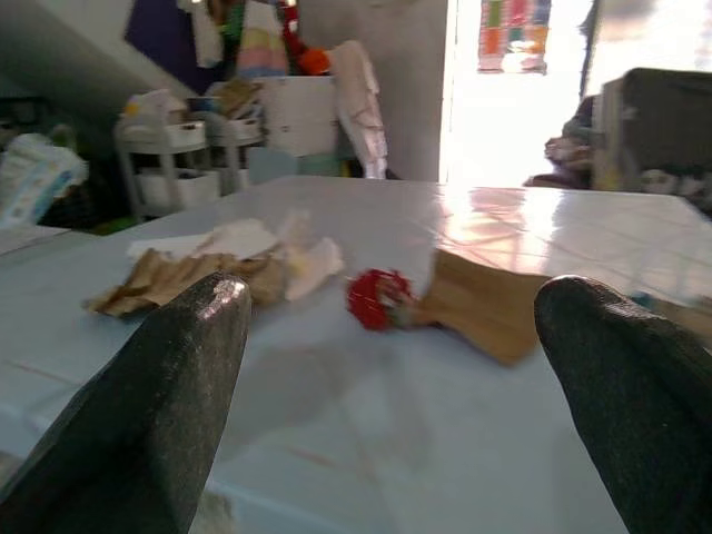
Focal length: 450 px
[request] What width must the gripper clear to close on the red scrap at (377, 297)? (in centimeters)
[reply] 4.7 cm
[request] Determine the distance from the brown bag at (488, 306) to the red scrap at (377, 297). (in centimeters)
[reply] 9.2 cm
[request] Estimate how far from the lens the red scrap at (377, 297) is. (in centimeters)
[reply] 32.8 cm
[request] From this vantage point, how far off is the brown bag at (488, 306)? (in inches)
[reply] 13.8 in
